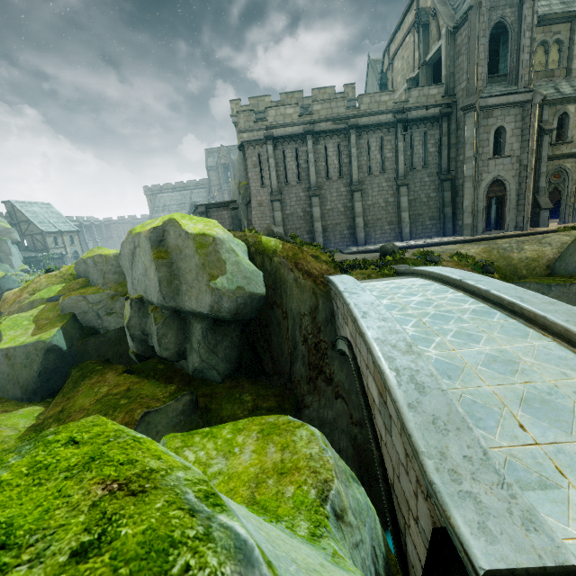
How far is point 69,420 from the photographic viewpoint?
10.3 metres

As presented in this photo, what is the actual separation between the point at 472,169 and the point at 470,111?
11.9 ft

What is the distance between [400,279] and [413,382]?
23.6ft

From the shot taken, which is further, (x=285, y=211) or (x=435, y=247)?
(x=285, y=211)

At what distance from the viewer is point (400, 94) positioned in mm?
28891

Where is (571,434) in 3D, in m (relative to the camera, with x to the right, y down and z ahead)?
(3.28, 1.69, 3.33)

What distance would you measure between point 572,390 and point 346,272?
32.1 ft

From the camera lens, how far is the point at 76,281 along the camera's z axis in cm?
1847

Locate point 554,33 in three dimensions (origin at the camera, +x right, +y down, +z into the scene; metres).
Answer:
(18.44, -17.57, 19.91)

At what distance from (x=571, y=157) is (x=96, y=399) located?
31743 mm

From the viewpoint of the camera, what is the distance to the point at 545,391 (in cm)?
389

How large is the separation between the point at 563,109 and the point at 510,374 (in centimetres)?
2573

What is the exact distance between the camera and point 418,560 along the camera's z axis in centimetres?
388

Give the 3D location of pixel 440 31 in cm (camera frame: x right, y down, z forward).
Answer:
(1120, -1880, 2114)

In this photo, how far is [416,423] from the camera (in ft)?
10.8

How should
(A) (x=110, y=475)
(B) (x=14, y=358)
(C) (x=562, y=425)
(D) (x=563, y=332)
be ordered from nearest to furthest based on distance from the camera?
(A) (x=110, y=475) < (C) (x=562, y=425) < (D) (x=563, y=332) < (B) (x=14, y=358)

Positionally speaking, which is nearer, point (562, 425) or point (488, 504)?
point (488, 504)

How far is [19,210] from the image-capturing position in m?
50.5

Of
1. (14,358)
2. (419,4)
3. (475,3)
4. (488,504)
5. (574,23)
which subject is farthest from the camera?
(419,4)

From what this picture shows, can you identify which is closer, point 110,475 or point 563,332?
point 110,475

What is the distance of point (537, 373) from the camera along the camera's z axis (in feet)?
13.8

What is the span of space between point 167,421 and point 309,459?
904 centimetres

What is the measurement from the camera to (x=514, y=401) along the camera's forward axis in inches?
150
